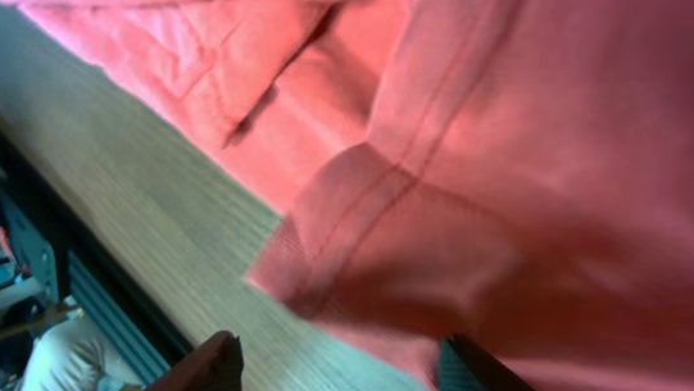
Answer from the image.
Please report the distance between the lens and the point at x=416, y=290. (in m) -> The distance between the lens and the point at x=416, y=290 is 0.121 m.
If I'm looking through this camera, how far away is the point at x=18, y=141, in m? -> The point at x=18, y=141 appears at a camera distance of 0.326 m.
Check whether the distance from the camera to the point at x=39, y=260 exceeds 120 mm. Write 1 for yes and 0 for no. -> 1
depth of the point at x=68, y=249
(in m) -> The distance from the camera to the point at x=68, y=249 is 0.291 m.
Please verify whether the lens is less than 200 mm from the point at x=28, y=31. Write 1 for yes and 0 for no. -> 0
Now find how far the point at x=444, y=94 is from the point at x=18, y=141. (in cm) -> The actual distance between the point at x=18, y=141 and the point at x=444, y=94 is close to 36.4 cm.
